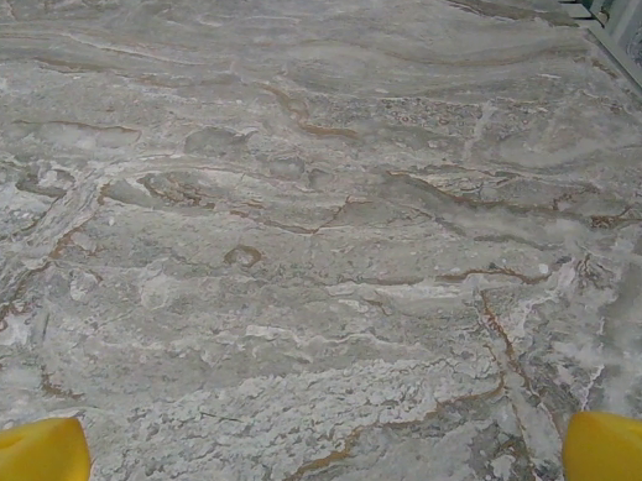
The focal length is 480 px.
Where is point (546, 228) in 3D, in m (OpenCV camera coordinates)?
(0.100, -0.005, 0.215)

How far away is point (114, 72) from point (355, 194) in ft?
0.553

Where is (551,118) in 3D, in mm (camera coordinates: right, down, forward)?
(128, -68, 270)

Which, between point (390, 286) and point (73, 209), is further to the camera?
point (73, 209)

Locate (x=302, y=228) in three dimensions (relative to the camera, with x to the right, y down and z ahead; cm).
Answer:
(-0.8, -0.5, 21.0)

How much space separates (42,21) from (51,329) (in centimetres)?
24.6

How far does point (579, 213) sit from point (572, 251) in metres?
0.026

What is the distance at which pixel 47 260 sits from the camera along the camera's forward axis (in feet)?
0.637

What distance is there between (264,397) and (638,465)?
112mm

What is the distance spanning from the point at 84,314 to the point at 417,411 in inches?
4.93

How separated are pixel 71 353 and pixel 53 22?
0.254 metres

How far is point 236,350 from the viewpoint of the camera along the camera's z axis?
17.1 cm

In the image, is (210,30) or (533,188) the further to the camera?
(210,30)

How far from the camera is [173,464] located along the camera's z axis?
0.475 feet

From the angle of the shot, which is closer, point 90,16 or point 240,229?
point 240,229

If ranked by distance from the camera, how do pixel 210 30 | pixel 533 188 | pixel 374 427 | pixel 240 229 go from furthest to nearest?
pixel 210 30, pixel 533 188, pixel 240 229, pixel 374 427

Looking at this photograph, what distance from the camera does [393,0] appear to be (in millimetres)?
359

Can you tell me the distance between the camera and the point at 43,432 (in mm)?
82

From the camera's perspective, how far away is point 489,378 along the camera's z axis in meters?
0.167

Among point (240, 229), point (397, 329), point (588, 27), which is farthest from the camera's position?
point (588, 27)

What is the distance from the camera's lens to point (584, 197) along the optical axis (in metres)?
0.229

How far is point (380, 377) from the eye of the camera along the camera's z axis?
166mm

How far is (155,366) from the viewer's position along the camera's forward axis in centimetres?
16.5
